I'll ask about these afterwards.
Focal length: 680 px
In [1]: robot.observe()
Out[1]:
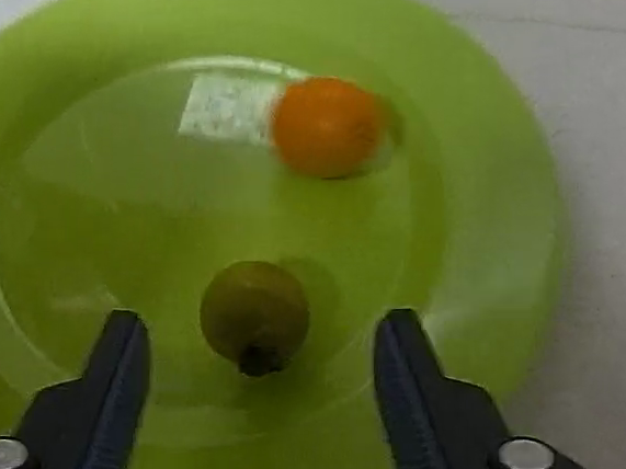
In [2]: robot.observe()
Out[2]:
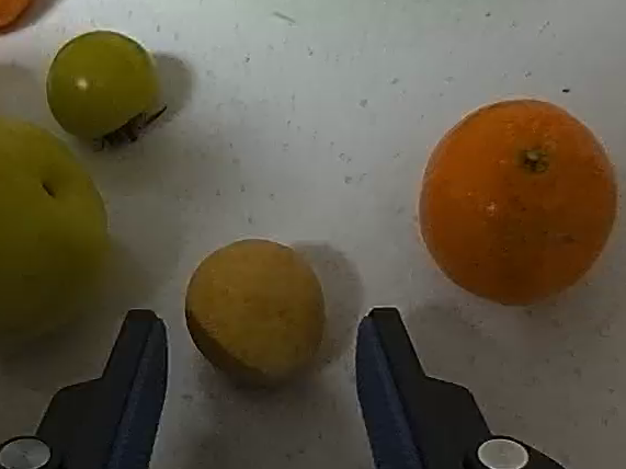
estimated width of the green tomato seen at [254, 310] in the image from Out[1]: 2.9 centimeters.
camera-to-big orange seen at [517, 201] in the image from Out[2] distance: 12.0 centimeters.
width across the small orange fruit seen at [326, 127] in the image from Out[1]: 3.6 centimeters.
